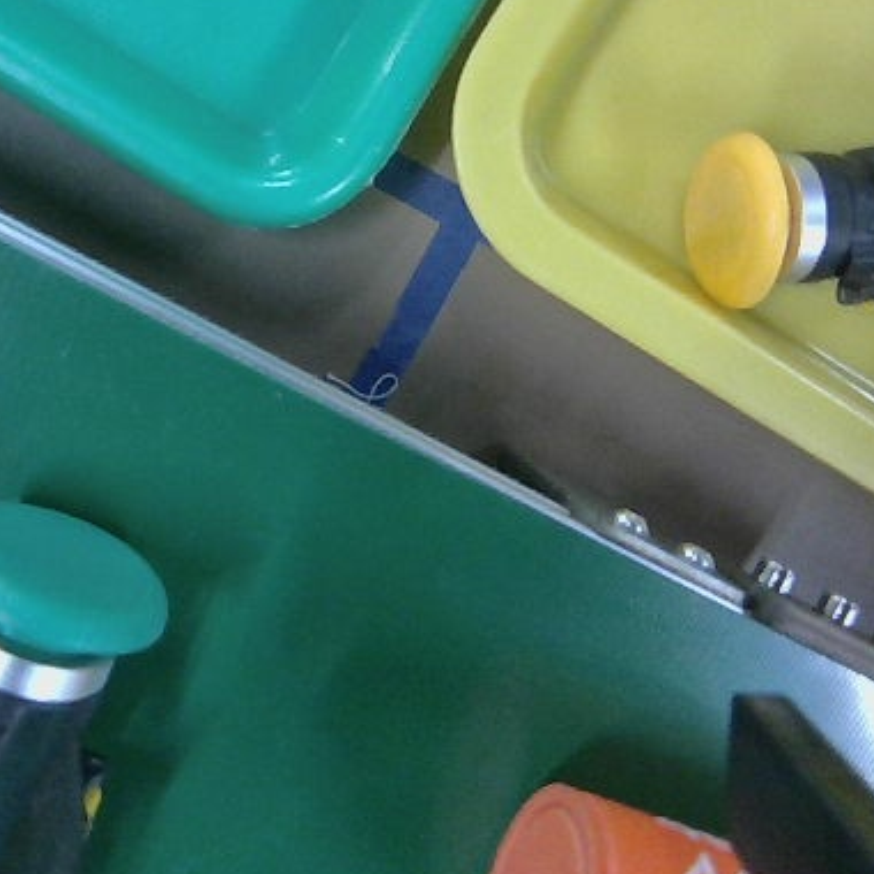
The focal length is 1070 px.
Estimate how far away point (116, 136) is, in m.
0.220
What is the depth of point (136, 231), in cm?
24.9
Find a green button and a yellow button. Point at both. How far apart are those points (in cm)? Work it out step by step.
Green button: at (49, 580), depth ≈ 16.8 cm
Yellow button: at (739, 217), depth ≈ 22.8 cm
Difference in the image plane ≈ 14.6 cm
Depth difference = 22.8 − 16.8 = 6.0 cm
Total distance = √(difference in the image plane² + depth difference²) = √(14.6² + 6.0²) = 15.8 cm
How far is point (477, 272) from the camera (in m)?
0.255
